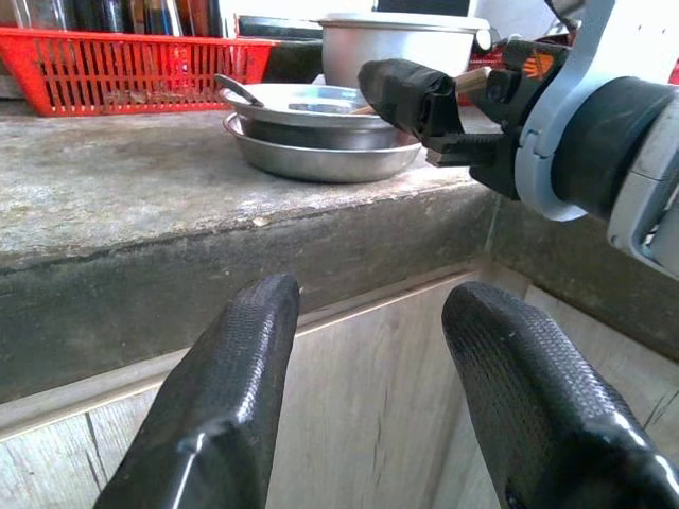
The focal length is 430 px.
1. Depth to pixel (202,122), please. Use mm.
~477 mm
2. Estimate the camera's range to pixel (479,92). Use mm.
~176 mm
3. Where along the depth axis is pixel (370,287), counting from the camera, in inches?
~12.9 in
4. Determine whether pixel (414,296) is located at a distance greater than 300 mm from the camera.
yes
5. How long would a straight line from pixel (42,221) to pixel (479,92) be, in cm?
~22.8 cm
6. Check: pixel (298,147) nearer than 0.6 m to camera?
yes
